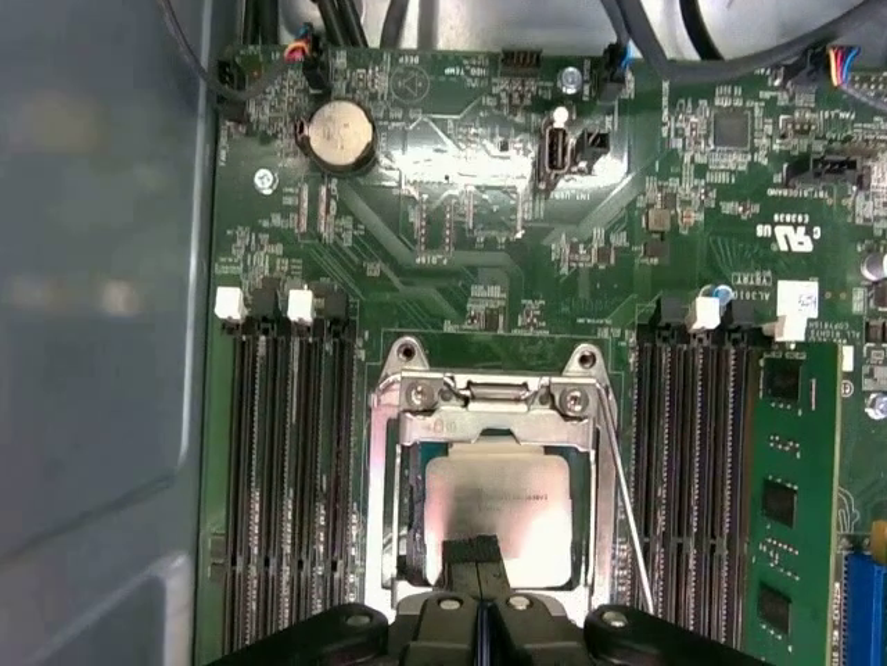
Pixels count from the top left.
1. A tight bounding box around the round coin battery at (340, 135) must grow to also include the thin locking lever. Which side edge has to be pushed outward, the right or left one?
Right.
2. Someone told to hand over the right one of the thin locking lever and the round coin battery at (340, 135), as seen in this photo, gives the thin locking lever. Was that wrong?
No.
